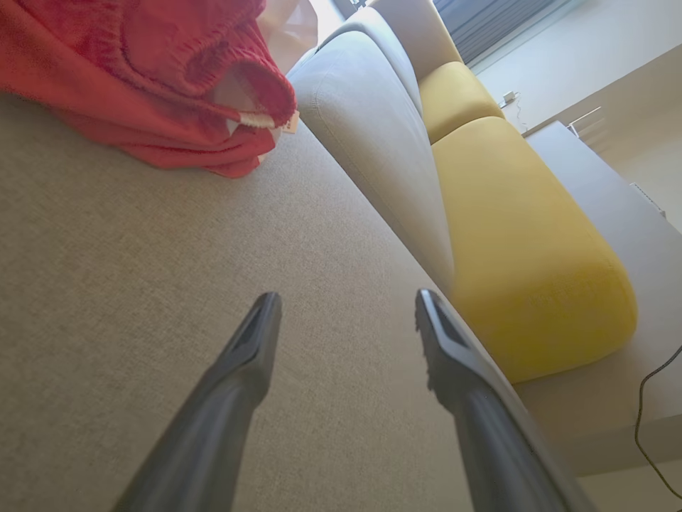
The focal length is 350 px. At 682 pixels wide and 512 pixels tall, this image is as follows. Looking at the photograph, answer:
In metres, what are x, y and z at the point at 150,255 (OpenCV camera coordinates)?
(-0.100, 0.000, 0.182)

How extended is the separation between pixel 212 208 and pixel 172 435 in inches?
7.36

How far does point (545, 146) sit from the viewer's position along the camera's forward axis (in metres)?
1.683

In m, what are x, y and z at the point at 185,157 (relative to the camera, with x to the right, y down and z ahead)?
(-0.094, -0.060, 0.214)

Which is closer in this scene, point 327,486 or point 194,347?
point 194,347

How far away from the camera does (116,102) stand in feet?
0.539

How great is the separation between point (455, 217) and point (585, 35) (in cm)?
208.0

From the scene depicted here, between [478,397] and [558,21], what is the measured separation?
141.18 inches

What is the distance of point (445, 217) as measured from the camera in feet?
3.489

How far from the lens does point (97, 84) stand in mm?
158

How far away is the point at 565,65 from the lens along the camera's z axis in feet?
6.862

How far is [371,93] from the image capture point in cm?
91.3

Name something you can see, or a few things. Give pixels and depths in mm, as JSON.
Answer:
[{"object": "garment", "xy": [133, 71], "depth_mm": 166}]

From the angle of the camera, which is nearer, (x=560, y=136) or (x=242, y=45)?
(x=242, y=45)

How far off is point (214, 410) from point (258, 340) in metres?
0.020

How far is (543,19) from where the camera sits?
9.575ft

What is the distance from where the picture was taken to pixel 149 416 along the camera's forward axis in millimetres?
152

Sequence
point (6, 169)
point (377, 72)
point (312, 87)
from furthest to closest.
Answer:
point (377, 72) → point (312, 87) → point (6, 169)
